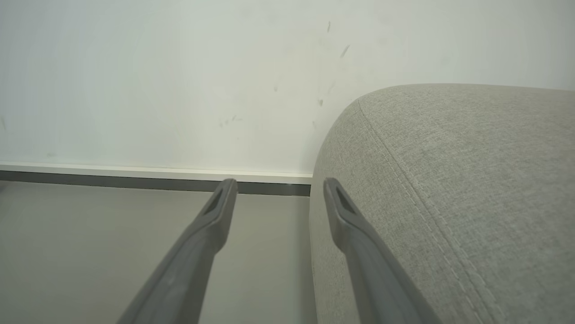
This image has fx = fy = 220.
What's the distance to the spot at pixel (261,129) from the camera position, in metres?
0.445 m.
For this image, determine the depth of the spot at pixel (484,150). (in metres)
0.128 m.
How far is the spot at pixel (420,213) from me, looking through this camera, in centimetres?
12.0 cm.
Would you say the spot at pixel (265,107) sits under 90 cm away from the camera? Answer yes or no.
Yes.
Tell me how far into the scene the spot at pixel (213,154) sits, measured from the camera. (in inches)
19.1 in.
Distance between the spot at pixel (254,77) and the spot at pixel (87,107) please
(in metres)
0.357 m.
